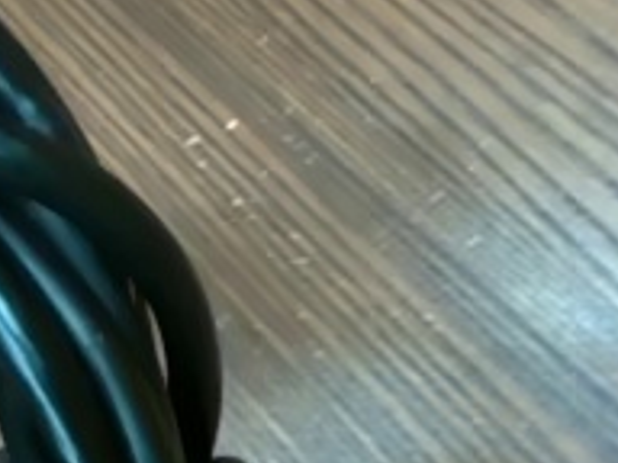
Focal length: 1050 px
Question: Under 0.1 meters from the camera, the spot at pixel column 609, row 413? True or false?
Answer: False

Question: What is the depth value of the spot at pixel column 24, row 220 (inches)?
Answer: 3.3 inches

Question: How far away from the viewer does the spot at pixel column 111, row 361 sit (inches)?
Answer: 3.3 inches

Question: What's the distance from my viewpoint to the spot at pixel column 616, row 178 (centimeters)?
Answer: 23.4 centimeters

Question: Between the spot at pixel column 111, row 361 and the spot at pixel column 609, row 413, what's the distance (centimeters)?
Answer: 16.4 centimeters

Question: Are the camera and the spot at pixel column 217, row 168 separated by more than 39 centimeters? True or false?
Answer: False

